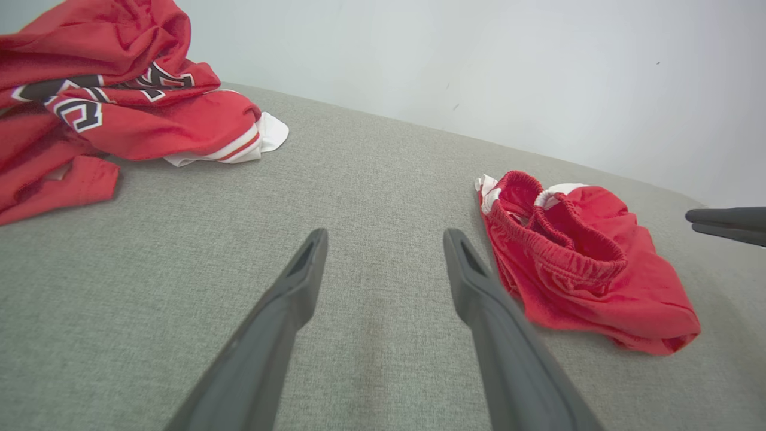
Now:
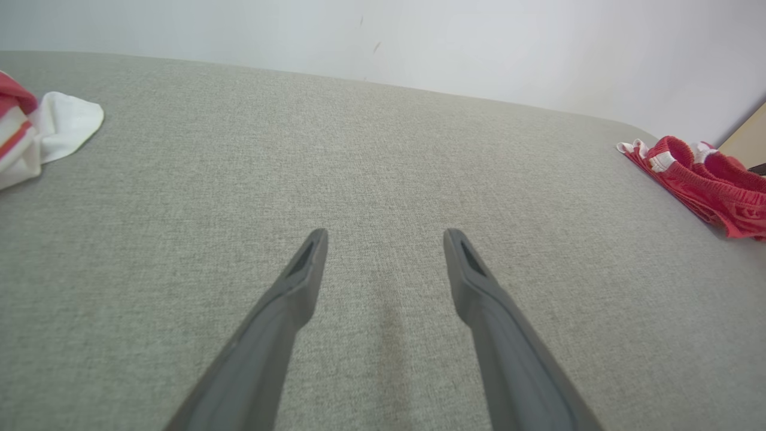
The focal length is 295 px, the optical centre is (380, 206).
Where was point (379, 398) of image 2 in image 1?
[452, 315]
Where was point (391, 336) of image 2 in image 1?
hidden
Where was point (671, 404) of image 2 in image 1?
[670, 395]
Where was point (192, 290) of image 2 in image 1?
[349, 233]
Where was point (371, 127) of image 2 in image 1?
[454, 163]
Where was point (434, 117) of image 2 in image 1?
[501, 163]
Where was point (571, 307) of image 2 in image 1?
hidden
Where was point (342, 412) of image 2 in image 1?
[430, 315]
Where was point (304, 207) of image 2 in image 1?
[410, 204]
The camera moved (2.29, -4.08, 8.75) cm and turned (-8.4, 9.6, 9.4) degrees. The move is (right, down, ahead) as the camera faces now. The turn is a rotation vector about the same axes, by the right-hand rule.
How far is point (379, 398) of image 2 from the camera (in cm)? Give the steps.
Match in image 1: (452, 315)
Lens distortion: small
Without the rotation = (452, 315) rotated by (8.4, -9.6, -9.4) degrees = (412, 257)
Disparity in y = 257 - 398 = -141 px
Pixels from centre = 257 - 206 = 51 px
Depth = (focal length × move down - pixels from centre × move ahead) / disparity = (295 × (-4.08) - 51 × 8.75) / (-141) = (-1203.6 - 446.25) / (-141) = -1649.85 / (-141) = 11.7 cm
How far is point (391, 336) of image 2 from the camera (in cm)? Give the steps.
Match in image 1: hidden, so can't triangulate
Estimated depth ≈ 13.2 cm
